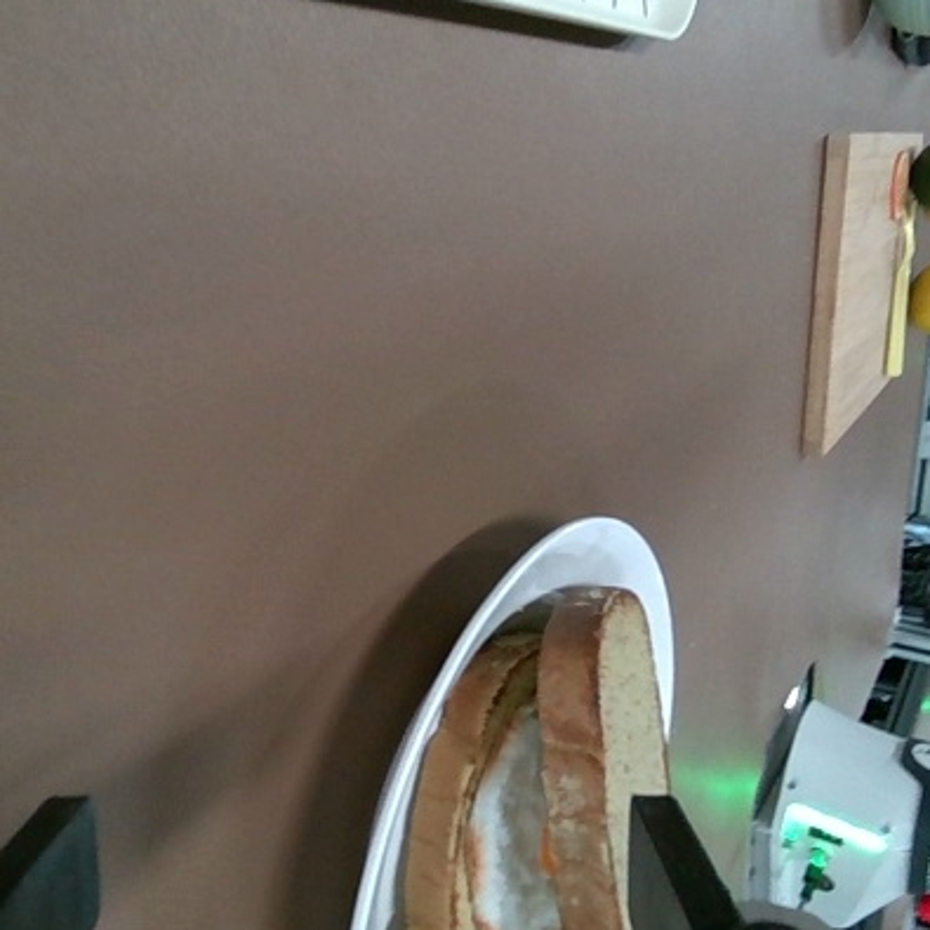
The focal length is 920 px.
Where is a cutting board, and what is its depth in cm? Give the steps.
Location: (862, 165)
Endpoints: (851, 425), (874, 134)
Size in pixels = sqrt((874 - 851)**2 + (425 - 134)**2) = 292 px
True size ~ 23.3 cm
Depth = focal length * true size / size in pixels = 920 * 23.3 / 292 = 73.4 cm
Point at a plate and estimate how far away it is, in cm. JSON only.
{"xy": [599, 554], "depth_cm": 32.8}
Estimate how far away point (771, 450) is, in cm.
61.9
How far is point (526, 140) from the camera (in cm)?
30.0
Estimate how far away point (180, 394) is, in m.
0.20
